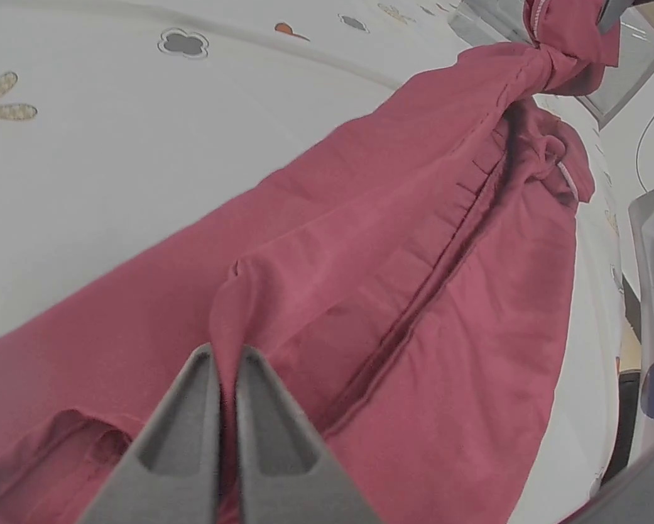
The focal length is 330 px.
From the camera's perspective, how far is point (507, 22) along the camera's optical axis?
510 millimetres

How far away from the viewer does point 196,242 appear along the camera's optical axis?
0.140 meters

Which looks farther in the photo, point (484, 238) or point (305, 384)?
point (484, 238)

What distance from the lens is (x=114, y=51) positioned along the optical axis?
0.176 metres

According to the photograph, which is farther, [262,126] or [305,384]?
[262,126]

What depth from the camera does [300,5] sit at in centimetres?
34.0

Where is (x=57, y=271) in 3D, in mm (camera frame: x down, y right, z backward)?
(11, -117, -114)

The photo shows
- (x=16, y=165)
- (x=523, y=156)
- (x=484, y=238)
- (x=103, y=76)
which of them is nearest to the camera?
(x=16, y=165)

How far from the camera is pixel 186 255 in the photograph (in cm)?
13.5

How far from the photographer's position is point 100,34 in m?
0.176

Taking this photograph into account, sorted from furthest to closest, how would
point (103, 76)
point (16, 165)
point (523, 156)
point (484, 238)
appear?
point (523, 156) → point (484, 238) → point (103, 76) → point (16, 165)

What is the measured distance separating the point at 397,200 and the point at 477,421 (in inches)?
4.77

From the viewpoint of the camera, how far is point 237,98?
0.211m

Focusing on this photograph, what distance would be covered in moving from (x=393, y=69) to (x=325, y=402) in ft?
1.157

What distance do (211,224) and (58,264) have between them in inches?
2.97

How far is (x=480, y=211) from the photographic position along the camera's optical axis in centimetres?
26.7

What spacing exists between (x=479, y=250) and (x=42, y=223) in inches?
10.47

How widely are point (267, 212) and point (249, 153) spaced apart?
0.057 m

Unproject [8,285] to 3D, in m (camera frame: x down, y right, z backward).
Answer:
(0.020, -0.134, -0.100)

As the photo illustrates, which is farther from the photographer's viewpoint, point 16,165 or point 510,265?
point 510,265

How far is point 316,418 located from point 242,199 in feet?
0.367

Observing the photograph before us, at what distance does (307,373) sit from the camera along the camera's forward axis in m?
0.149

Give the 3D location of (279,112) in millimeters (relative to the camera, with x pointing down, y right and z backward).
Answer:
(-109, -32, -224)
